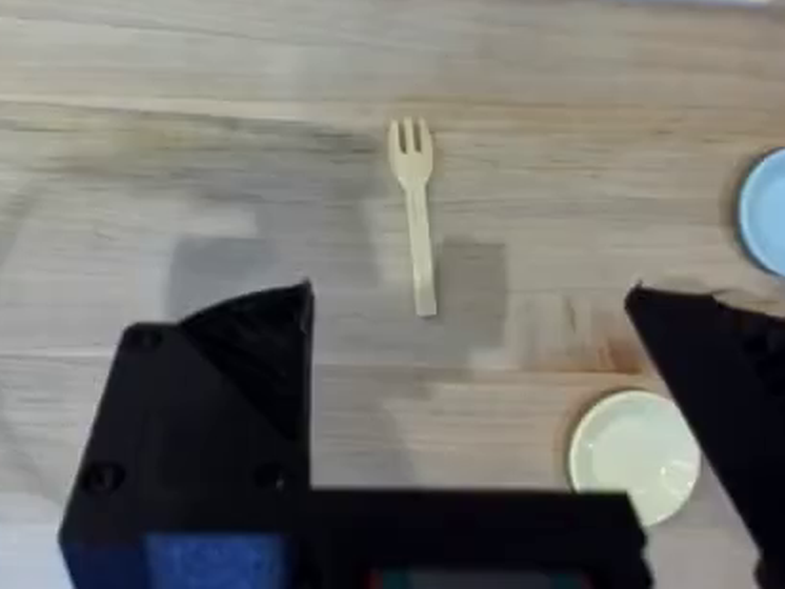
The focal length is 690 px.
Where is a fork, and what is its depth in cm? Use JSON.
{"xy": [416, 206], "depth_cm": 39.5}
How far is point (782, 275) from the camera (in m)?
0.42
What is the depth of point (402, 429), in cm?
39.9
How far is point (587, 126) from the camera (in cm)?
41.0
